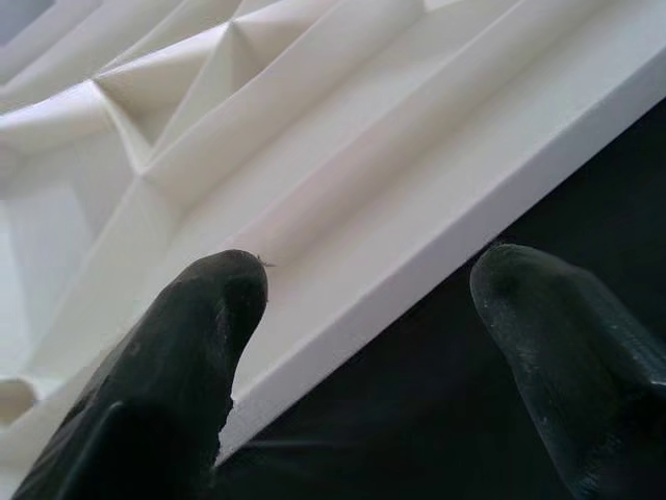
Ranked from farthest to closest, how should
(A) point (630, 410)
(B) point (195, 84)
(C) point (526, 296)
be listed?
(B) point (195, 84) > (C) point (526, 296) > (A) point (630, 410)

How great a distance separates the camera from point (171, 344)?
0.062 m

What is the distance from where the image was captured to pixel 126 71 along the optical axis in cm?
20.9

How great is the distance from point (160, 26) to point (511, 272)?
230 millimetres

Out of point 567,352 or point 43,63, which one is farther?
point 43,63

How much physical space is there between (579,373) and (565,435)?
0.013 meters

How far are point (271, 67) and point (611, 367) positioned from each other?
0.175 m

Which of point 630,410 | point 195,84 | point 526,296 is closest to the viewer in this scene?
point 630,410

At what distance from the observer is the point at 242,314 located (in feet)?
0.282

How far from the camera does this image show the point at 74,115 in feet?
0.742

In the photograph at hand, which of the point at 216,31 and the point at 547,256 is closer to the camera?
the point at 547,256

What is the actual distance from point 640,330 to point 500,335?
33 mm

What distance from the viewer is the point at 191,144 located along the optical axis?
0.186m

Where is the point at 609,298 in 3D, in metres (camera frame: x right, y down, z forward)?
(0.043, 0.008, 0.067)

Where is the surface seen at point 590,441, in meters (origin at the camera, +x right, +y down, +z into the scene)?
(0.038, 0.029, 0.063)

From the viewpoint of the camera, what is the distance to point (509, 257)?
0.089 m

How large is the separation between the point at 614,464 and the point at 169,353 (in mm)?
66

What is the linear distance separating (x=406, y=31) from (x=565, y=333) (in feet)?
0.556

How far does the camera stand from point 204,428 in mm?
66

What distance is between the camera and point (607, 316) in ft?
0.209

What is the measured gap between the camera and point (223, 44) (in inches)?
7.73

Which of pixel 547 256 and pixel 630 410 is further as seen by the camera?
pixel 547 256

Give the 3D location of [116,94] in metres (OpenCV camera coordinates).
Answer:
(-0.113, -0.079, 0.216)
